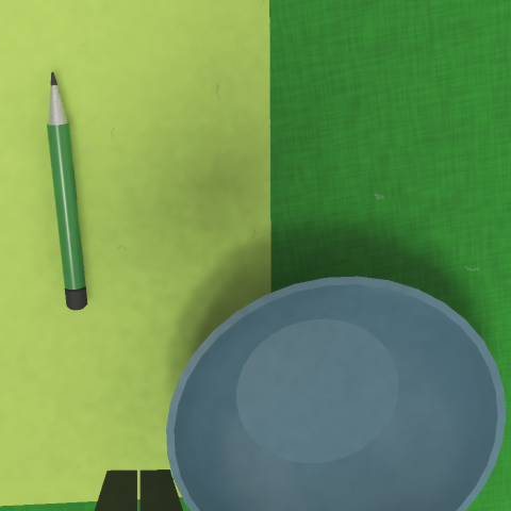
end effector to the pen axial: 4.7 inches
distance, fingertips to the surface at [106, 180]: 5.3 inches
the bowl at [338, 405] sideways correction: 3.3 inches to the right
tool tip to the bowl along axis: 4.6 inches
the pen alignment move from the gripper's centerline: 1.0 inches to the left, then 1.3 inches up
